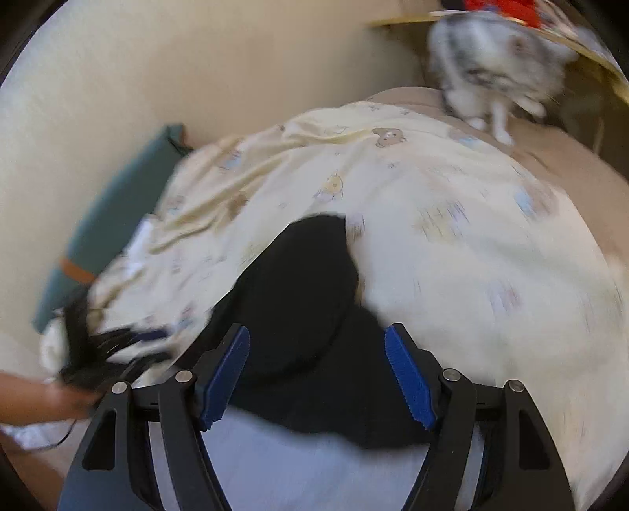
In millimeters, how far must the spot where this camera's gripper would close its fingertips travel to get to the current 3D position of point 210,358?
64

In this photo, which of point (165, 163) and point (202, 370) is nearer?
point (202, 370)

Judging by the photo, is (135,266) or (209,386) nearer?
(209,386)

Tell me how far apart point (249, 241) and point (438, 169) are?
29.8cm

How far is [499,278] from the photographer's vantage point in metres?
0.17

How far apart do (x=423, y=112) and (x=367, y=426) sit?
1.796 ft

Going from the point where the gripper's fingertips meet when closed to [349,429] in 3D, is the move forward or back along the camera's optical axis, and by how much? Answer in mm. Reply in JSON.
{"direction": "forward", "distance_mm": 44}

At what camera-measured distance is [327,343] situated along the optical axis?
8.73 inches

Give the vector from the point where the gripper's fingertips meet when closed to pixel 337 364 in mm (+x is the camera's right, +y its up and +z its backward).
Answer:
(20, -59, -78)

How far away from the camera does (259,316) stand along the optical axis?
26.6cm

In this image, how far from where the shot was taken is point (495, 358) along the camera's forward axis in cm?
14.5

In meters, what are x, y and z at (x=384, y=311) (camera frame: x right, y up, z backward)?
(0.067, -0.049, -0.221)

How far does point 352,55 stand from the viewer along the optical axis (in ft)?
1.75

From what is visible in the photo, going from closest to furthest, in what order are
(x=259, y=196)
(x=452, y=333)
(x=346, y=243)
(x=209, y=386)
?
1. (x=209, y=386)
2. (x=452, y=333)
3. (x=346, y=243)
4. (x=259, y=196)

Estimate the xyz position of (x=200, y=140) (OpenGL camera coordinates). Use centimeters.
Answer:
(-28.9, 30.4, -50.6)

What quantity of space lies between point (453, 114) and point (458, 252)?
1.091 ft

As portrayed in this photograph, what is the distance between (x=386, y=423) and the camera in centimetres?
16.2

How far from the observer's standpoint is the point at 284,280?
275mm

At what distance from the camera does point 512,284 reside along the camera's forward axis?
158 millimetres

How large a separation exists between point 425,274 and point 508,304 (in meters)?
0.09

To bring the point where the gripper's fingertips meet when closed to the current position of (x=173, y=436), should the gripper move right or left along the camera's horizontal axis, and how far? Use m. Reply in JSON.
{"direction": "left", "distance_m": 0.039}

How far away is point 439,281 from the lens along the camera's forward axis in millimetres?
206

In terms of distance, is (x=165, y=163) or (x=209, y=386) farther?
(x=165, y=163)

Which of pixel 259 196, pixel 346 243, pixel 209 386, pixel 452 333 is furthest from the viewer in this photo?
pixel 259 196

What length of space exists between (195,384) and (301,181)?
36.9 cm

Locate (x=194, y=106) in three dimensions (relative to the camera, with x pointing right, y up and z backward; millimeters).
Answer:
(-297, 379, -447)

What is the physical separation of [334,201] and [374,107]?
0.32 m
